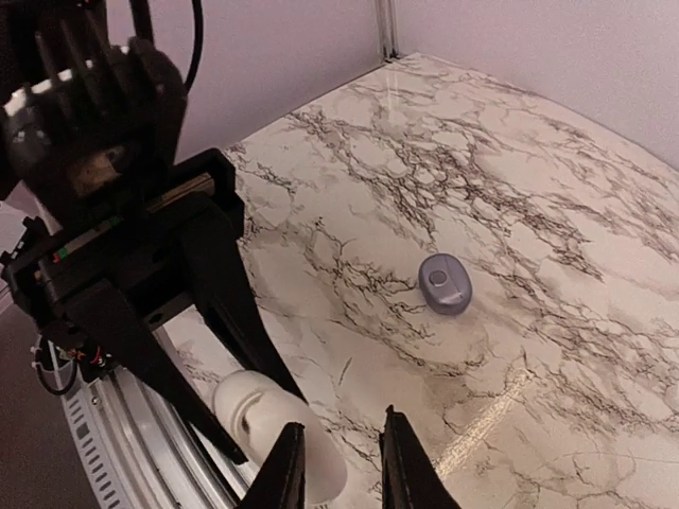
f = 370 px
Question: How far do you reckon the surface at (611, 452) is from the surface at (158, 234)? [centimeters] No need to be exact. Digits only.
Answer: 37

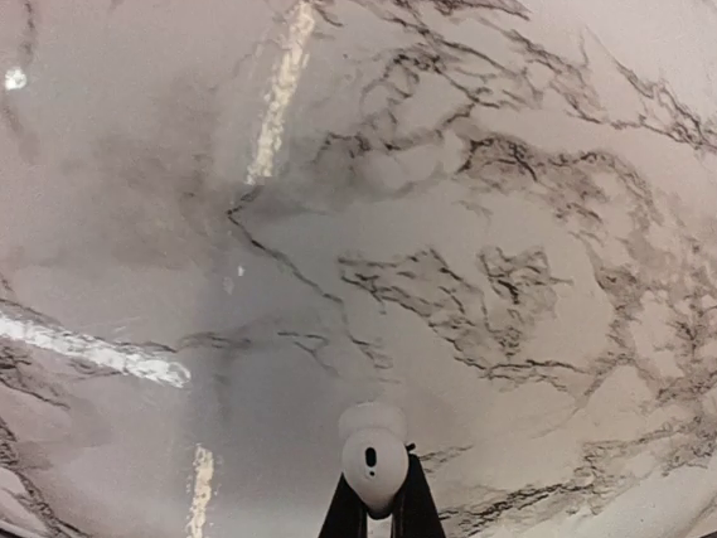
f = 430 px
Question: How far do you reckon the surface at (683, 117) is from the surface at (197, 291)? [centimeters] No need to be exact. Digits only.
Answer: 19

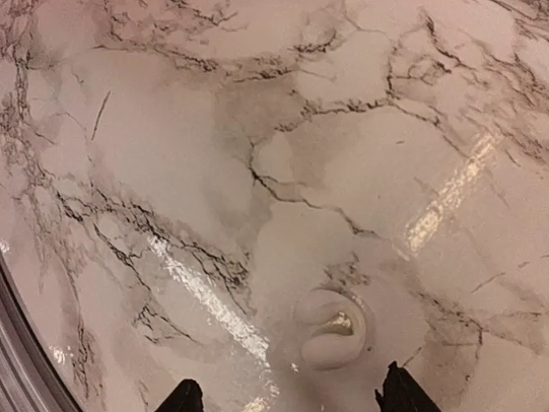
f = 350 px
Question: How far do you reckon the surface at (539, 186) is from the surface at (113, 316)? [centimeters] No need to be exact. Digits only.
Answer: 19

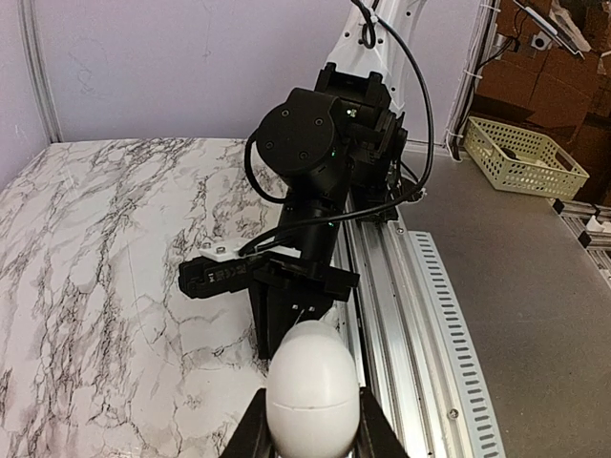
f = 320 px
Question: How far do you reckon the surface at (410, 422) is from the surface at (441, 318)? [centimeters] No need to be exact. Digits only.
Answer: 14

